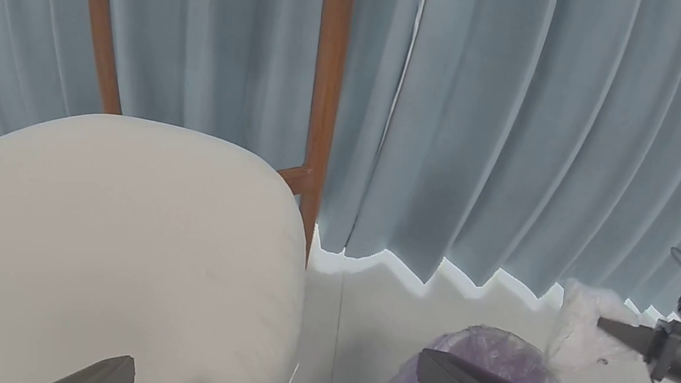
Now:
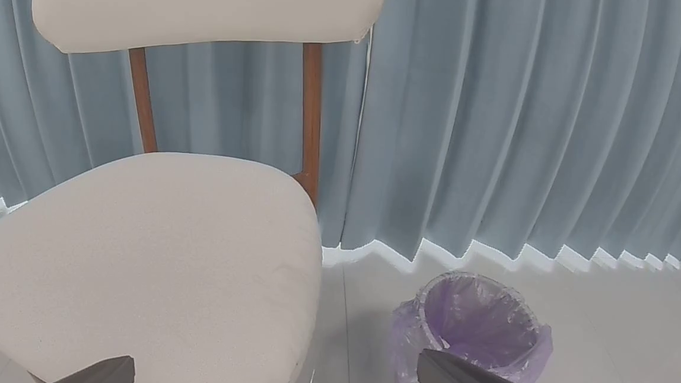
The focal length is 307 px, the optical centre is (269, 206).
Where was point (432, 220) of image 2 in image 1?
[459, 239]
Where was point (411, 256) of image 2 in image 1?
[425, 277]
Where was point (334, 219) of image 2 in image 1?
[341, 220]
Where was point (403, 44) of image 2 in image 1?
[463, 14]
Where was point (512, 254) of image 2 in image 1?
[538, 292]
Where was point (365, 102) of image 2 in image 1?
[405, 81]
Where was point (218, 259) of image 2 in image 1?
[88, 342]
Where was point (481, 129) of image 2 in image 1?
[540, 141]
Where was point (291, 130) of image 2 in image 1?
[304, 104]
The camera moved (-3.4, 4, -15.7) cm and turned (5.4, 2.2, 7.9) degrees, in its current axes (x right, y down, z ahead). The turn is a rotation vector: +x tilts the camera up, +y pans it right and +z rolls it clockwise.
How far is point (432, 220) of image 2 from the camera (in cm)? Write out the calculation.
In image 1: (459, 239)
Lens distortion: too large to triangulate
Depth by eye ≈ 91.0 cm
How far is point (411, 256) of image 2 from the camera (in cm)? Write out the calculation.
In image 1: (425, 277)
Lens distortion: too large to triangulate
Depth by eye ≈ 85.6 cm
